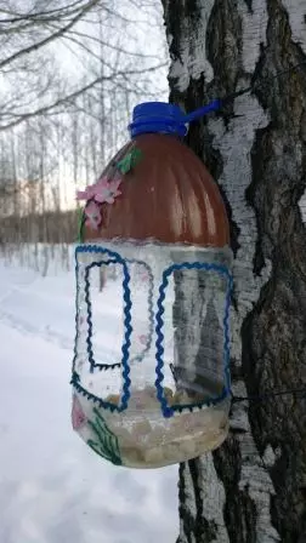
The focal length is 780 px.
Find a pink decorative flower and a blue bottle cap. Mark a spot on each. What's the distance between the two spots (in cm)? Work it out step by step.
Pink decorative flower: at (101, 190), depth ≈ 69.8 cm
Blue bottle cap: at (157, 119), depth ≈ 70.8 cm
Gap across the image ≈ 8.3 cm
Depth gap = 70.8 - 69.8 = 1.0 cm
Distance = √(gap across the image² + depth gap²) = √(8.3² + 1.0²) = 8.4 cm
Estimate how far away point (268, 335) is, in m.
0.729
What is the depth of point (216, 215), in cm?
70.2
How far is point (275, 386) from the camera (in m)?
0.732
